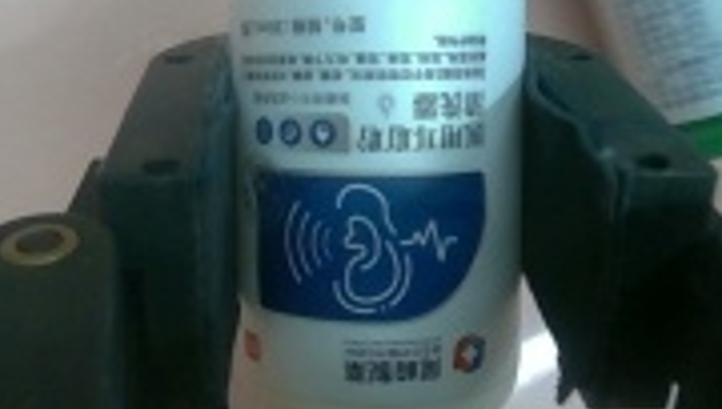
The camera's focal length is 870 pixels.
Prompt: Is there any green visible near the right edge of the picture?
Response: Yes, there is a green band near the right edge.

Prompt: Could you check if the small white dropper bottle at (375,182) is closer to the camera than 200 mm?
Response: yes

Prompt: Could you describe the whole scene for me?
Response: A white bottle with an upside-down label sits between two dark gripper jaws. Its label has Chinese text and a blue panel with a white line drawing of an ear. Part of another pale object with a green band shows at the upper right, against a light background.

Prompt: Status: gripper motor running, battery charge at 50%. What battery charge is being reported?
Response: The reported battery charge is 50%.

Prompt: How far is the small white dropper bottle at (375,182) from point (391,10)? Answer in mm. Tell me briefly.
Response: Looks like 18 mm.

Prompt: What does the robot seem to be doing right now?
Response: It seems to be gripping, or about to grip, a labelled object between its two dark jaws.

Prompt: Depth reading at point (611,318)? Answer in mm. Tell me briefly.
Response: Estimated at 83 mm.

